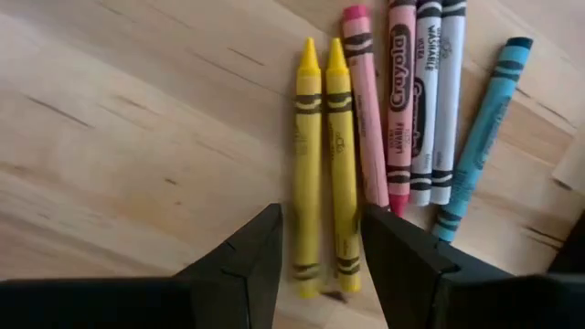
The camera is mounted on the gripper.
Point column 259, row 97 is at a depth of 4.1 inches.
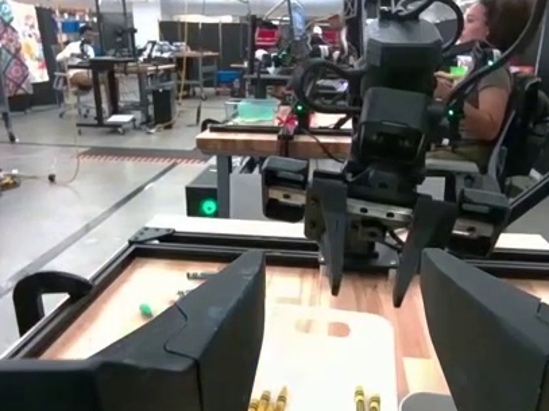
Point column 158, row 14 is at a depth of 210.3 inches.
